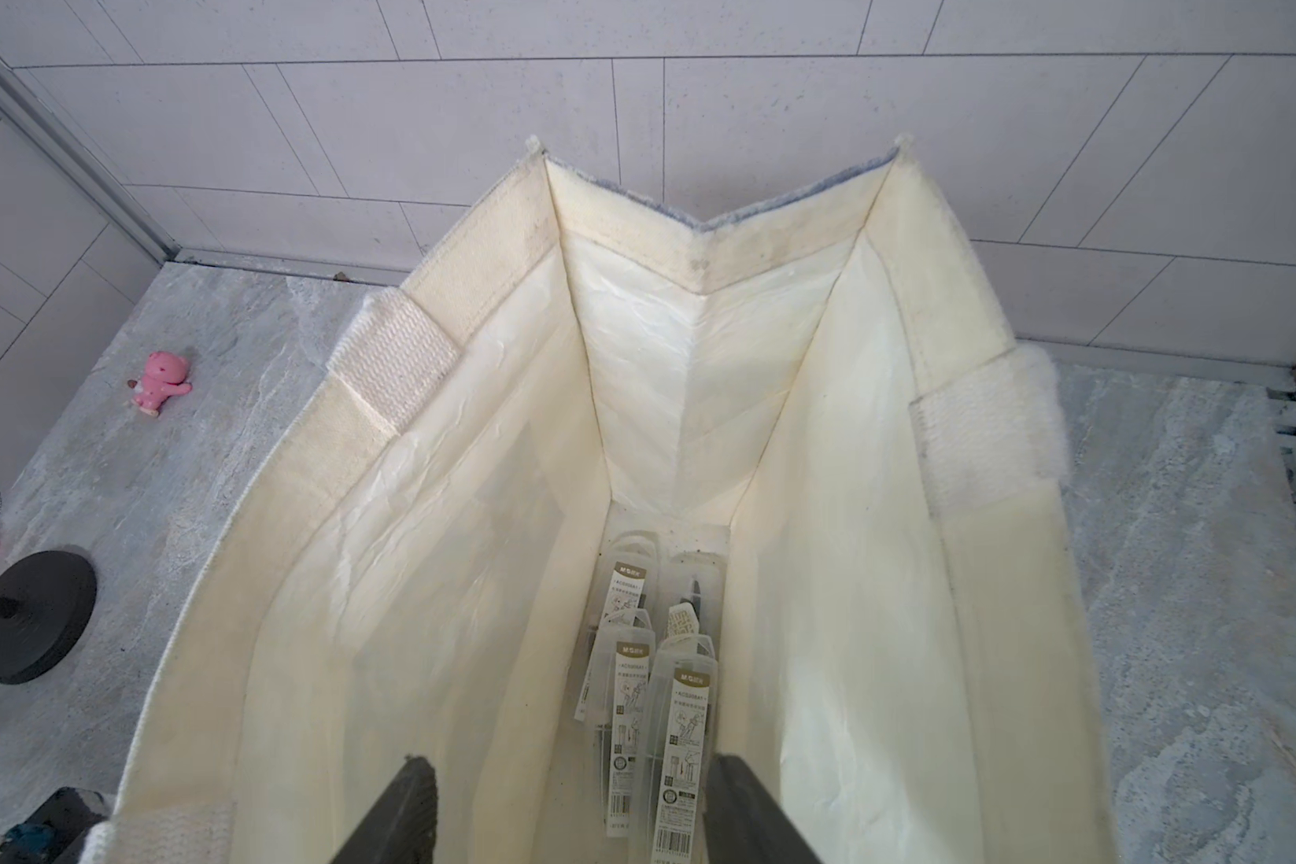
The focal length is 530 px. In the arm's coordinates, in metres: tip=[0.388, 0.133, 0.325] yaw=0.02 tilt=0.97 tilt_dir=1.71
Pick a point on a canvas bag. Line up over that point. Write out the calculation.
Canvas bag: pixel (771, 372)
Spot straight below the gripper: (645, 787)
Gap right in the picture: about 0.078 m
Gap up in the picture: about 0.167 m
Picture right, in the arm's axes = (cos(yaw), sin(yaw)) = (cos(0.02), sin(0.02)) = (1.000, 0.020)
Picture up, in the arm's axes = (-sin(yaw), cos(yaw)) = (-0.020, 1.000)
Move = gap right * picture right + gap up * picture up = 0.078 * (1.000, 0.020) + 0.167 * (-0.020, 1.000) = (0.075, 0.169) m
Goal = tip + move = (0.388, 0.133) + (0.075, 0.169) = (0.463, 0.302) m
Length of the move = sqrt(0.075^2 + 0.169^2) = 0.185 m
Lined up before moving (within 0.02 m)? 0.185 >= 0.02, so no
